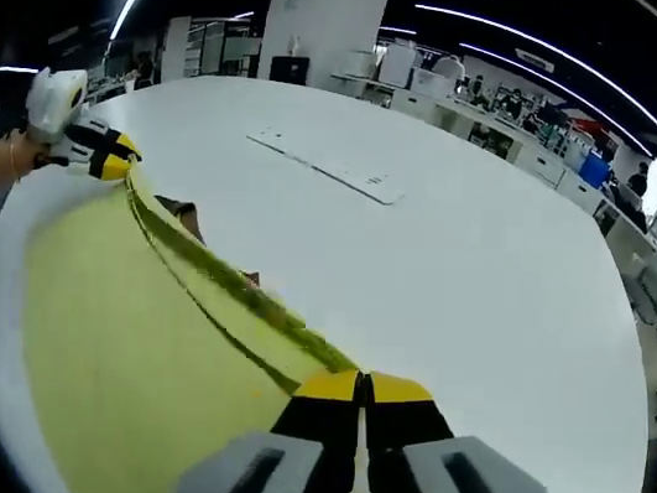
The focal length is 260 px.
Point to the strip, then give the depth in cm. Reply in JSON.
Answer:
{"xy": [321, 167], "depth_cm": 33.6}

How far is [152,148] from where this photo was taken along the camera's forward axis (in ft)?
1.152

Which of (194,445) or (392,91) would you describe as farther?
(392,91)

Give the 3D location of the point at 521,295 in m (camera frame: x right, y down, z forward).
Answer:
(0.189, 0.049, 0.203)

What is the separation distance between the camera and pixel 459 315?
7.09 inches

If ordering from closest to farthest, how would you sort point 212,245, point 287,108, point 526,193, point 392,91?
1. point 212,245
2. point 526,193
3. point 287,108
4. point 392,91

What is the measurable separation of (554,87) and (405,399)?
23.533 feet

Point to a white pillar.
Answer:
[321,6]

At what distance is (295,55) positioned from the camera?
2.131 meters

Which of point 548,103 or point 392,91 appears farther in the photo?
point 548,103

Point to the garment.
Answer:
[135,330]

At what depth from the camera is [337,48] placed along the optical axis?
7.238 feet

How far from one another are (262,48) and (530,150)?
9.720 ft

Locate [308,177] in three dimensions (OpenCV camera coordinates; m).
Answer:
(-0.025, -0.084, 0.315)

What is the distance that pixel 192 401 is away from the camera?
0.103 meters

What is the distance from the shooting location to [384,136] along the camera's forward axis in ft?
1.680

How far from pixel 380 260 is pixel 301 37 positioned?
284.8cm

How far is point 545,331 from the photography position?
6.71 inches

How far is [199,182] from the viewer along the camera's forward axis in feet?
0.908

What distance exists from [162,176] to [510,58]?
23.094ft
